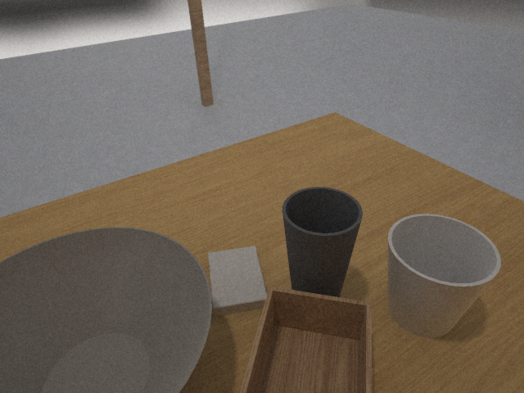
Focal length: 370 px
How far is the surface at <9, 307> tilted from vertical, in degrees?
37°
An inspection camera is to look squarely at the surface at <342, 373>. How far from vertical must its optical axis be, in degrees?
0°
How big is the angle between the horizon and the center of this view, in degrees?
36°
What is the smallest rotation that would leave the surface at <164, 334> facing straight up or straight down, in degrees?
47°
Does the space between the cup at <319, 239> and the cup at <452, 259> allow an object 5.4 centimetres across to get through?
no
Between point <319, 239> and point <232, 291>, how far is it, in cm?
12.8 centimetres
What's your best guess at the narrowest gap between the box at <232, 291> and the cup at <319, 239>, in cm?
2.6 centimetres
